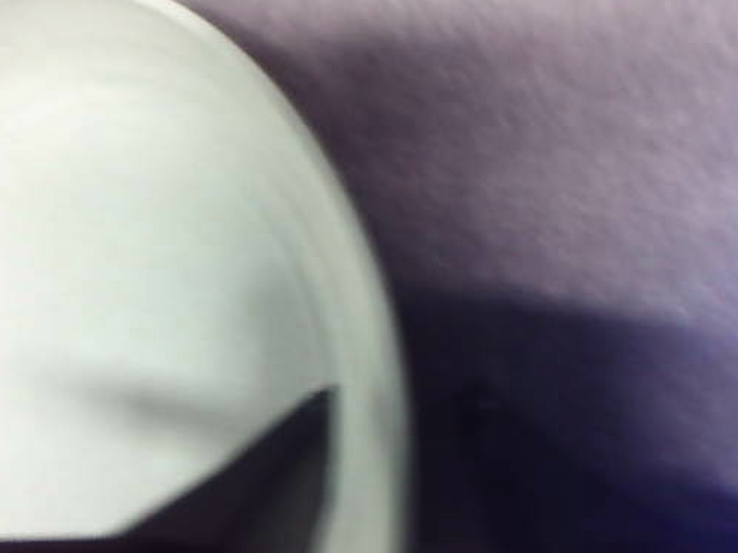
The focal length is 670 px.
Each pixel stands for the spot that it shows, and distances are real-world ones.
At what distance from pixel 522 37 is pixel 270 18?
2.30 inches

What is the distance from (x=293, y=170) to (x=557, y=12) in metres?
0.063

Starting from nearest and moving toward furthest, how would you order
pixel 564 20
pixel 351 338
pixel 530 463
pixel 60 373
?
pixel 530 463
pixel 564 20
pixel 351 338
pixel 60 373

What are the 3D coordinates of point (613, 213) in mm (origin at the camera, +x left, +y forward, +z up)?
(-43, 116, 11)

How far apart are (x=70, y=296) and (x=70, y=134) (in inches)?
1.73

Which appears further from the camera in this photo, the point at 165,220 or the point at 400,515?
the point at 165,220

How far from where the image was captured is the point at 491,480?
0.373 ft

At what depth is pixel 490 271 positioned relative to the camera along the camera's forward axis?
12.7 centimetres

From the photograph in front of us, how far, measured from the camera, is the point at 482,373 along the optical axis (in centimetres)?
12.8

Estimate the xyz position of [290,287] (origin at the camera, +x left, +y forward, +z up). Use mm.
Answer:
(18, 153, -3)

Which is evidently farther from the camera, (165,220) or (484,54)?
(165,220)

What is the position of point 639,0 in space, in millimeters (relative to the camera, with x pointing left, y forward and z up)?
(-46, 114, 47)

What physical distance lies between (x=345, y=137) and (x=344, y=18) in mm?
25

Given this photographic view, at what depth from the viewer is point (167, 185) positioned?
17.1cm

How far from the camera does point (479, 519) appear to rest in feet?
0.424

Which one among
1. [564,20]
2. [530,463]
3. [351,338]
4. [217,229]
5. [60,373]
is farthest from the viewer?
[60,373]

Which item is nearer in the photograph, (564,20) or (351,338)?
(564,20)

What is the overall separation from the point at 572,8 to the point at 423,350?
0.070 meters

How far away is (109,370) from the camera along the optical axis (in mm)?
183

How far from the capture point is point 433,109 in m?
0.132

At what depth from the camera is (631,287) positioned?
0.378ft

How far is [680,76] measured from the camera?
0.111 meters
